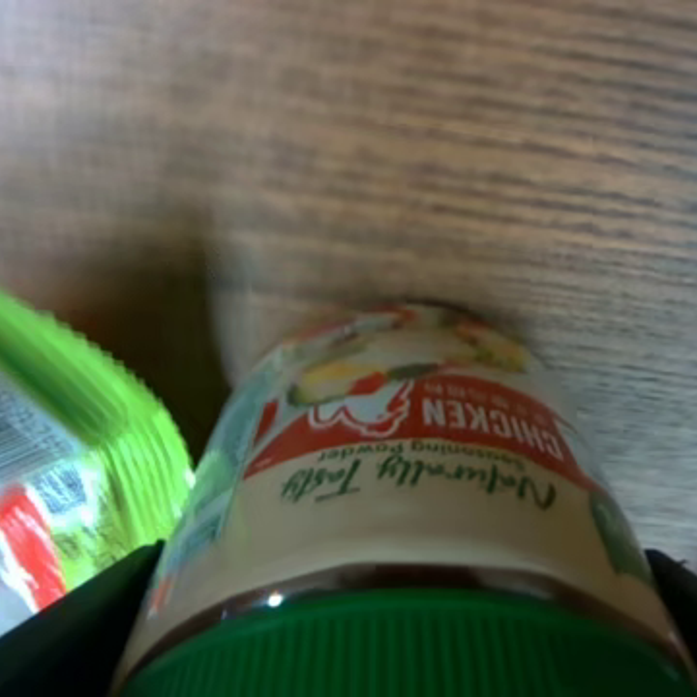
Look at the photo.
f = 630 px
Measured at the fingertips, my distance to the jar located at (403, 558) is 3.7 cm.
